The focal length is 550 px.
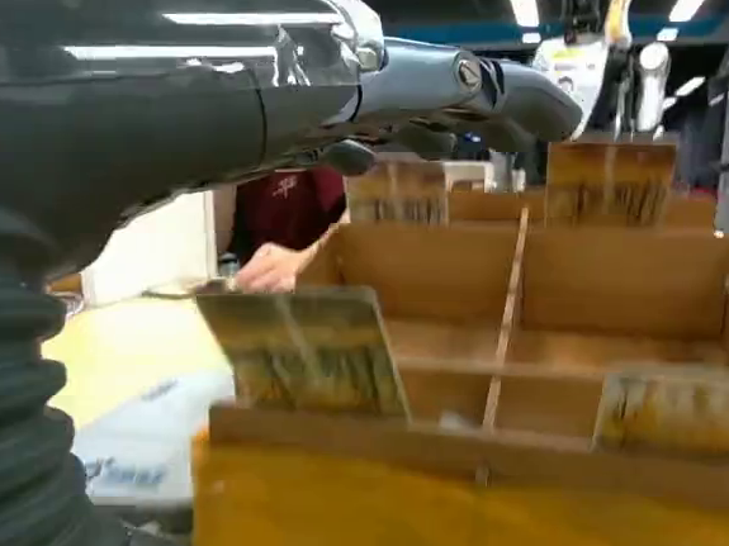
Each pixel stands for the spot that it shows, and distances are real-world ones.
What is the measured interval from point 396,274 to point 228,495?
6.05 inches

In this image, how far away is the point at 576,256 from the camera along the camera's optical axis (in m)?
0.26

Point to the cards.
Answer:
(303, 350)

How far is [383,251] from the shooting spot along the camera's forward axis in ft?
1.00

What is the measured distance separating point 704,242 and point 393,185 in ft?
0.52

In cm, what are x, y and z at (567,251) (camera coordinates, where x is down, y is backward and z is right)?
(-1.1, -26.5, 10.3)

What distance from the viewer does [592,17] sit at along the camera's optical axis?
2004 millimetres

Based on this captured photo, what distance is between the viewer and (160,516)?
20.9 centimetres

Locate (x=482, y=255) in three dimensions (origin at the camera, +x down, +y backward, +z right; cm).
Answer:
(-0.9, -28.5, 6.3)

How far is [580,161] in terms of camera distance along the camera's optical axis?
0.793 ft

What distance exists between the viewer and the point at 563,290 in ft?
0.89

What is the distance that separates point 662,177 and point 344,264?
6.82 inches

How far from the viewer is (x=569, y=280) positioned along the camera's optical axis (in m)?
0.27

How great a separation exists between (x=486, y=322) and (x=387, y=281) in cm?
6.0

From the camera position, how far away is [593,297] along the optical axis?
0.878 feet
